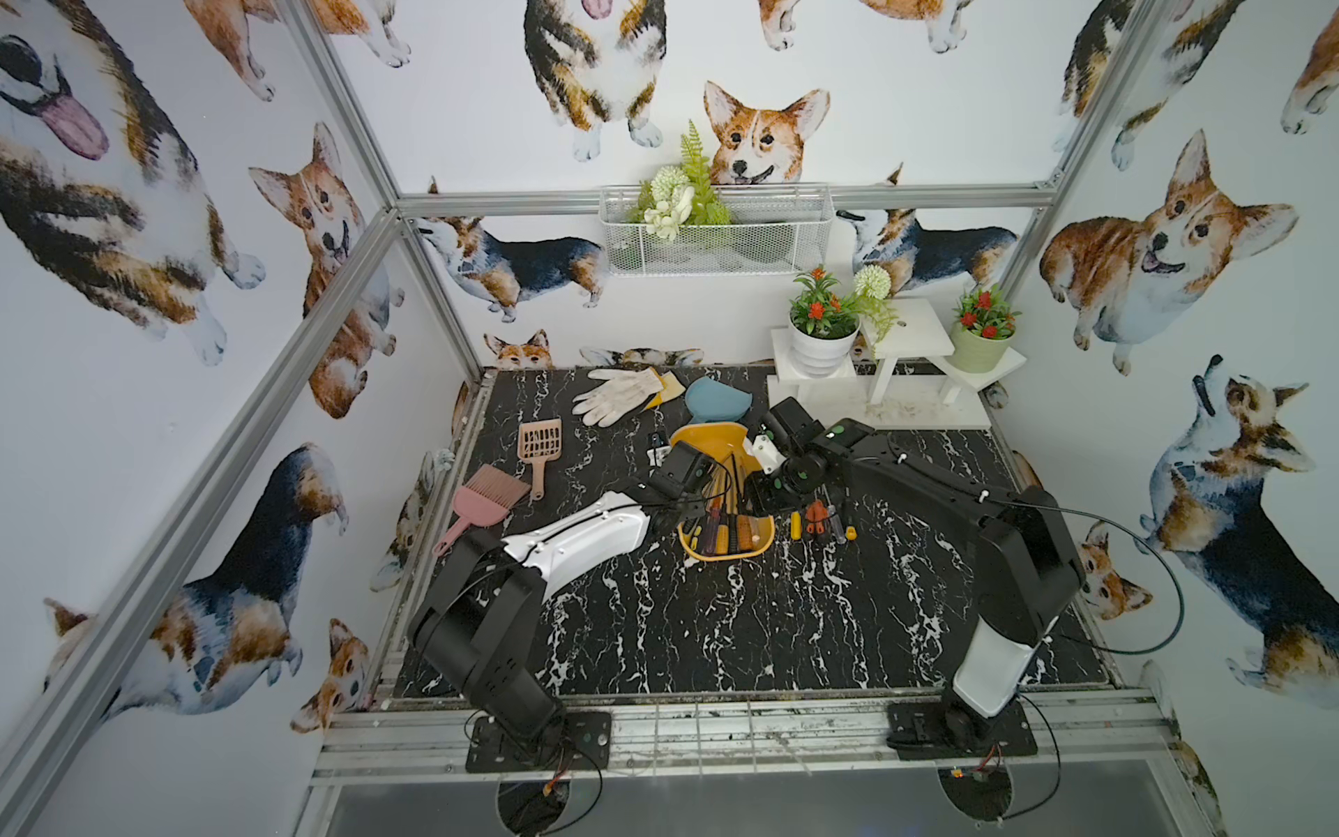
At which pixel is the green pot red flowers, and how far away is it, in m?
(985, 328), 0.935 m
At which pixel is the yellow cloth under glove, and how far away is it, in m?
(670, 386), 1.193 m
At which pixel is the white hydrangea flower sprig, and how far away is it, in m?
(869, 303), 0.917 m
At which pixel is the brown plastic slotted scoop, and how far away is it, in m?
(538, 442), 1.105 m
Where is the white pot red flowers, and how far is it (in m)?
(814, 356), 0.946 m
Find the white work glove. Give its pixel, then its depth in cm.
(602, 404), 113.9 cm
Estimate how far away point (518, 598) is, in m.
0.45
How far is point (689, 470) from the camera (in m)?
0.70
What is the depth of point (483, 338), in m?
1.21
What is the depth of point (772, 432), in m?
0.74
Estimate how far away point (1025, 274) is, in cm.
105.9
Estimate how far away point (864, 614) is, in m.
0.87
